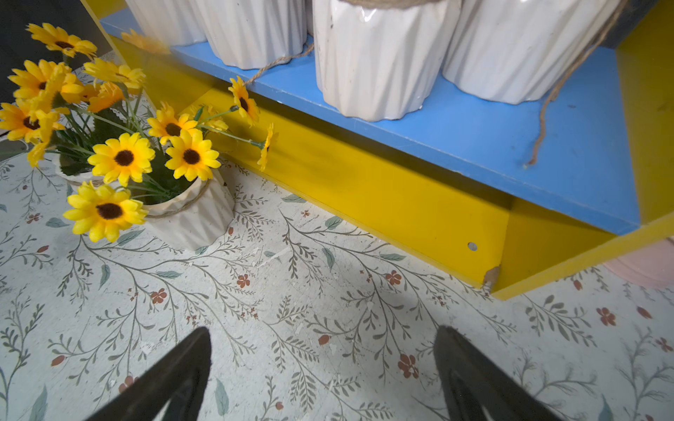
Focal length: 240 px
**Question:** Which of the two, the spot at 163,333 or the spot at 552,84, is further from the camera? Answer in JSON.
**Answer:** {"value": "spot at 163,333"}

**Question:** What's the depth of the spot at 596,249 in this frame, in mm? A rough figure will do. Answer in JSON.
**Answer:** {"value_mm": 153}

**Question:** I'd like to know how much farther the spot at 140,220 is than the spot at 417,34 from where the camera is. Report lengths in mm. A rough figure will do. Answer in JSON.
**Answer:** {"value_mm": 29}

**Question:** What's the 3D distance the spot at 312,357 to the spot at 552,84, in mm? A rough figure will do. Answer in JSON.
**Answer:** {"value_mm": 288}

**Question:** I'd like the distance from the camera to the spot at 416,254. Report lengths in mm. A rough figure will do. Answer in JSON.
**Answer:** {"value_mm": 274}

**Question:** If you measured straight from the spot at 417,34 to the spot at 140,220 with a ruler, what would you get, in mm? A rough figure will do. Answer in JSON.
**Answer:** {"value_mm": 204}

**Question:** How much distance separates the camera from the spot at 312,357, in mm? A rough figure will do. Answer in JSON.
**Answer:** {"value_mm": 224}

